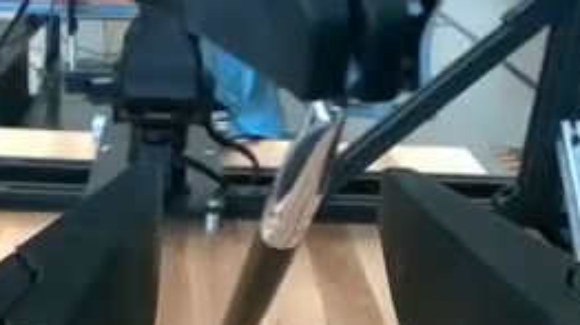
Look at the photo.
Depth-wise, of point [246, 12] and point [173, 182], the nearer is point [246, 12].
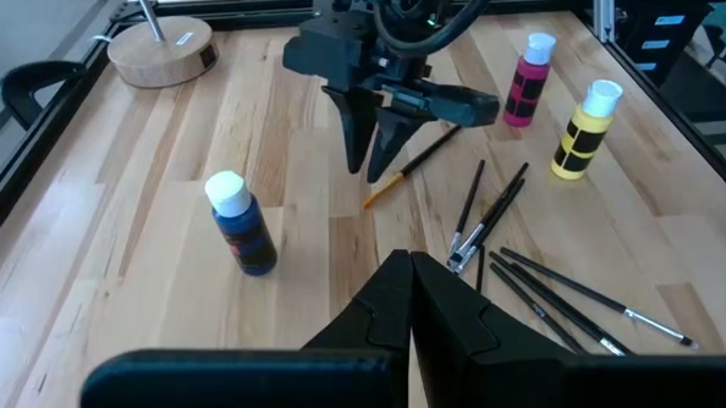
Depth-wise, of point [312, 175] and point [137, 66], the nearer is point [312, 175].
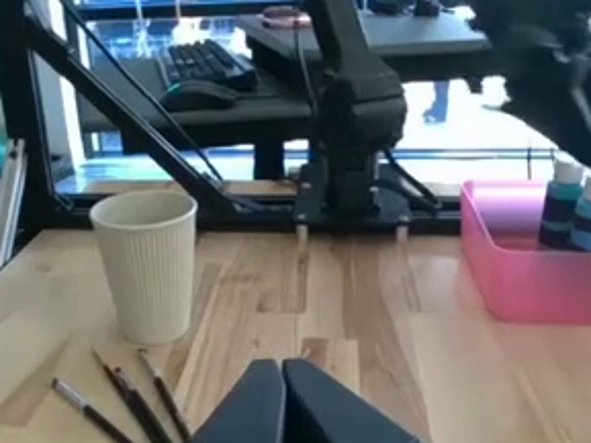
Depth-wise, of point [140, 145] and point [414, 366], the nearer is point [414, 366].
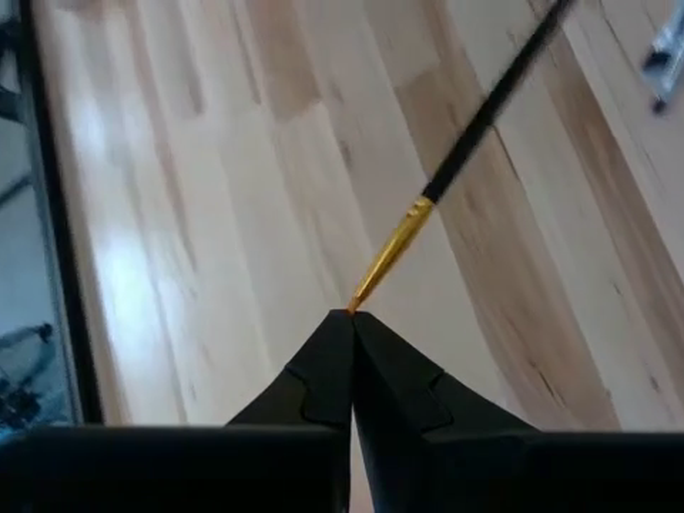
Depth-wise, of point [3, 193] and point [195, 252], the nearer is point [195, 252].
